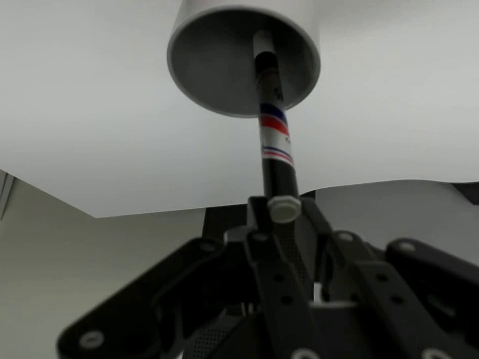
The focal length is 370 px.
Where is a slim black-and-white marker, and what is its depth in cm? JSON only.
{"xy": [278, 171], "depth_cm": 16.7}
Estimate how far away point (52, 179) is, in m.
0.696
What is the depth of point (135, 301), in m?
0.095
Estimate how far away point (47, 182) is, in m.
0.708
